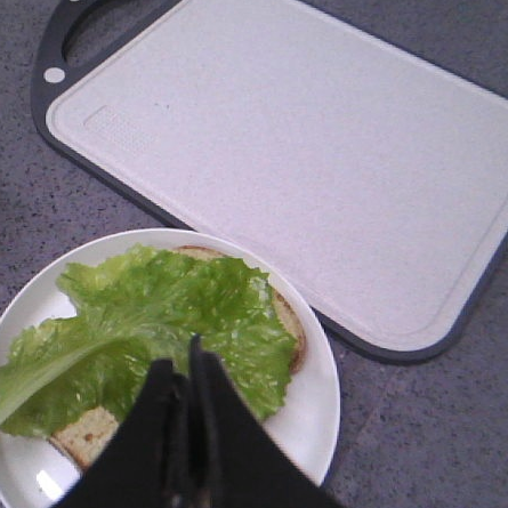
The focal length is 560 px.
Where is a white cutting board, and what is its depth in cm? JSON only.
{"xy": [295, 137], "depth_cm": 40.3}
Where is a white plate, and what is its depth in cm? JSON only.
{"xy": [27, 472], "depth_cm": 27.8}
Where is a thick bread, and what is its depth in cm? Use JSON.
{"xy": [81, 442], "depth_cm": 26.9}
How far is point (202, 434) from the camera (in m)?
0.09
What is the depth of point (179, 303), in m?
0.29
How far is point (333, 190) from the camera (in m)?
0.38
